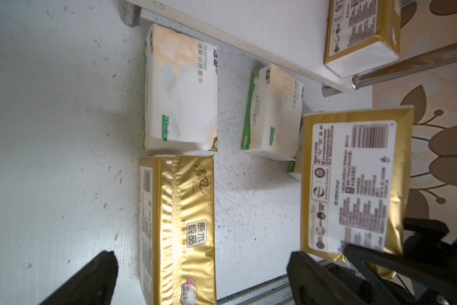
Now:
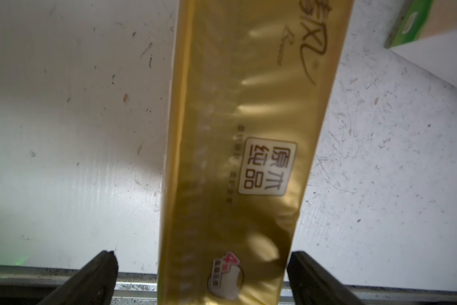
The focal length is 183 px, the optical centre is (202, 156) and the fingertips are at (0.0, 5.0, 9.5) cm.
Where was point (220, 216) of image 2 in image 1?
[181, 261]
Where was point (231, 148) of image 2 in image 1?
[181, 230]
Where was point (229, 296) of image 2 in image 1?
[191, 303]
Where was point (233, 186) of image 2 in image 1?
[184, 245]
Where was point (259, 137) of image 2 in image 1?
[191, 221]
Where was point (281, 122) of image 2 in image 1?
[198, 213]
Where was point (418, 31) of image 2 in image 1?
[249, 145]
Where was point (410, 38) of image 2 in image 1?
[247, 147]
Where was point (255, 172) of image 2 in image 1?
[192, 236]
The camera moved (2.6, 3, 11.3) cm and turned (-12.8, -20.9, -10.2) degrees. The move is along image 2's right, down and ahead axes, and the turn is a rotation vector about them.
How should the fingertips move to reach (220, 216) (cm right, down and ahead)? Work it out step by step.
Same point in image 1: (181, 261)
Lens distortion: small
Corrected for the turn = (181, 261) rotated by (12.8, 20.9, 10.2) degrees = (234, 214)
Shift in x = 234 − 220 = 14 px
Pixels from centre = 234 − 202 = 32 px
Depth = (focal length × move right − pixels from centre × move ahead) ÷ shift = (183 × 2.6 − 32 × 11.3) ÷ 14 = (475.8 − 361.6) ÷ 14 = 114.2 ÷ 14 = 8.2 cm
Right of the camera ≈ 0.8 cm
Down from the camera ≈ 2.5 cm
From the fingertips = (right, down, depth) − fingertips = (0.8, 2.5, 8.2) − (0.0, 5.0, 9.5) = (0.8, -2.5, -1.3) cm
Would closing now pinch that exact spot? no
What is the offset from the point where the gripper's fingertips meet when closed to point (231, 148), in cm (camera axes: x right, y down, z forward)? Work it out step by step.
Same point in image 1: (181, 230)
Lens distortion: small, but non-square pixels can throw off triangulation
Depth ≈ 7.6 cm
Right of the camera = (x − centre x) × depth ÷ focal length = (231 − 202) × 7.6 ÷ 183 = 1.2 cm
Down from the camera = (y − centre y) × depth ÷ focal length = (148 − 156) × 7.6 ÷ 183 = -0.3 cm
From the fingertips = (right, down, depth) − fingertips = (1.2, -0.3, 7.6) − (0.0, 5.0, 9.5) = (1.2, -5.3, -1.9) cm
Would closing now pinch that exact spot? no
